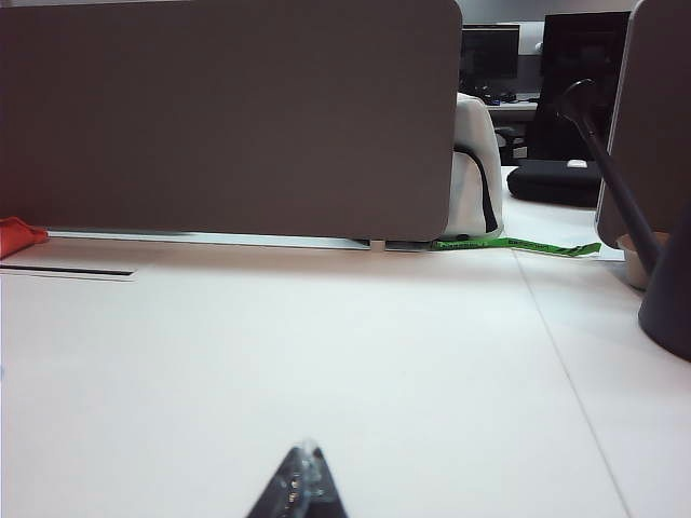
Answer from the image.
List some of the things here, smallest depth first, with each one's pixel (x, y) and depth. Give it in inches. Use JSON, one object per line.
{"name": "black watering can", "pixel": [664, 314], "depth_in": 19.0}
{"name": "dark desk divider panel", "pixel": [321, 118], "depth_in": 25.9}
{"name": "orange cloth", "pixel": [15, 235], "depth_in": 29.5}
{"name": "green lanyard", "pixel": [502, 242], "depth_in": 29.6}
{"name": "white backpack", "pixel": [475, 209], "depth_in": 29.6}
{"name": "black office chair", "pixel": [513, 140], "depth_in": 137.1}
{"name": "black computer monitor", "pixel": [488, 52], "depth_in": 141.9}

